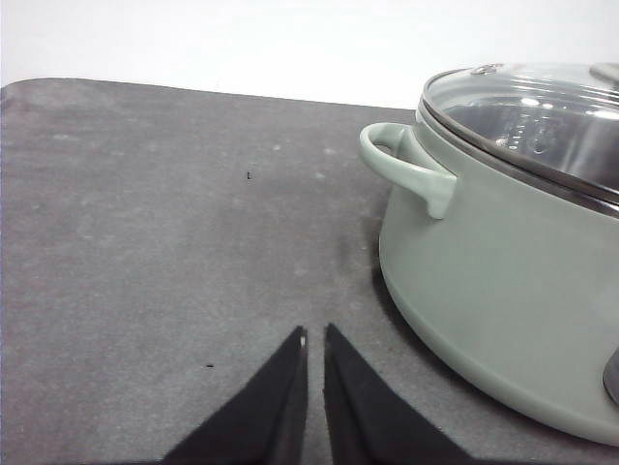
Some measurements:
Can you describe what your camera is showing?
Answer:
A pale green pot with a clear lid and a looped side handle sits on the right of a dark grey surface, with dark gripper fingers reaching in from the bottom edge.
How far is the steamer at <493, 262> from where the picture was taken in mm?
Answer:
205
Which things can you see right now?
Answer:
I can see a pale green pot with a clear lid, a dark grey surface, a white background and my gripper's fingers.
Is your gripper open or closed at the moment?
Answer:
It looks closed or nearly closed, with only a narrow gap between the fingertips.
